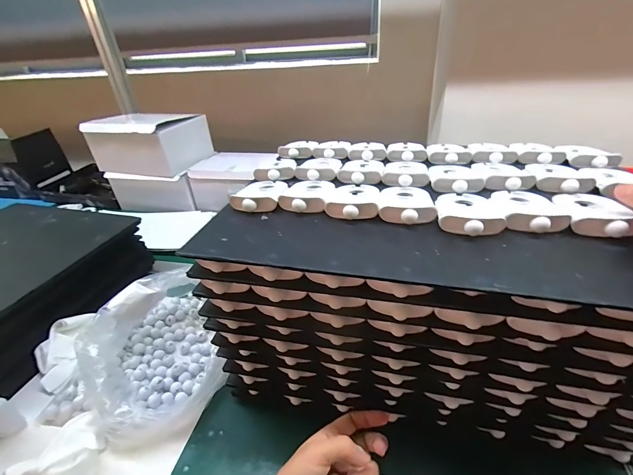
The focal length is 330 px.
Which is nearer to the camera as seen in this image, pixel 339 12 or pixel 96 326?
pixel 96 326

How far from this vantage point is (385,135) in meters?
1.719

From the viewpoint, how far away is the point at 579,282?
253 mm

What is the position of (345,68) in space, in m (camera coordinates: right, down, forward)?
(0.140, -0.808, 1.557)

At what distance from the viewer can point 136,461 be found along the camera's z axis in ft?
1.252

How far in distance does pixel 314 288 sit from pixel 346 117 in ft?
5.137

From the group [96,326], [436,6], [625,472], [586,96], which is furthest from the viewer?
[436,6]

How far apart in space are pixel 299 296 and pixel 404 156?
27.4cm

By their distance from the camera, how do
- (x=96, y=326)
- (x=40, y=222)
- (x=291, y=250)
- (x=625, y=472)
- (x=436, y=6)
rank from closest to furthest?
(x=291, y=250) → (x=625, y=472) → (x=96, y=326) → (x=40, y=222) → (x=436, y=6)

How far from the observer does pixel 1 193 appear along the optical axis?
107.1 centimetres

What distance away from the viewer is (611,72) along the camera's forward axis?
1081 mm

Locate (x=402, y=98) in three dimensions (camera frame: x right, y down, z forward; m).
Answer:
(0.424, -0.681, 1.599)

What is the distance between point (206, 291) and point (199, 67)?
1641mm

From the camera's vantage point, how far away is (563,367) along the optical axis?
0.299m

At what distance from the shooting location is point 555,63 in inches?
45.14

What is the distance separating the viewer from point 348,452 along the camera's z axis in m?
0.300

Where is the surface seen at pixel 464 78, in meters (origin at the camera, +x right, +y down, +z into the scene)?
(0.572, -0.612, 1.254)

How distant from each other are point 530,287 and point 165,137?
0.772m

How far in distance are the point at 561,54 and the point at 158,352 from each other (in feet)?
4.908

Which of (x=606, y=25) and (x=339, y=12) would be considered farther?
(x=339, y=12)

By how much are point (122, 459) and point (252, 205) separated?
333 mm

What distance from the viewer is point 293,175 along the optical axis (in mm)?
458

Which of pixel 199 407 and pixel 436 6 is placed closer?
pixel 199 407
